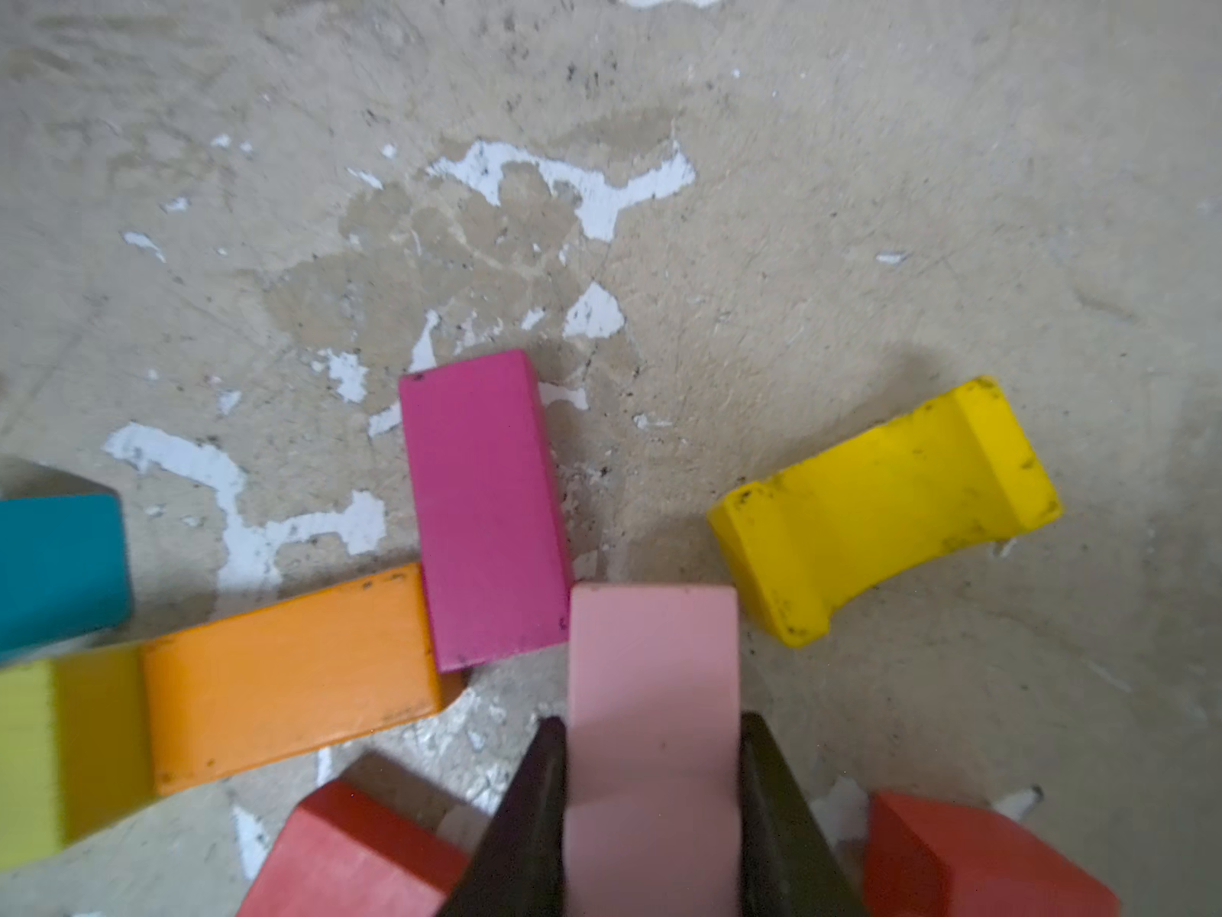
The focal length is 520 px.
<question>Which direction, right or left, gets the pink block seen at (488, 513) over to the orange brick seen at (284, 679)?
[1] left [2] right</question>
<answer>[1]</answer>
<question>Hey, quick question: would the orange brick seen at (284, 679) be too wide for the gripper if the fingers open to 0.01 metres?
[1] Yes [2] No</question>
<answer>[1]</answer>
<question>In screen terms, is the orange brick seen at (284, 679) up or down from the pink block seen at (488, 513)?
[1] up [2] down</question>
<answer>[2]</answer>
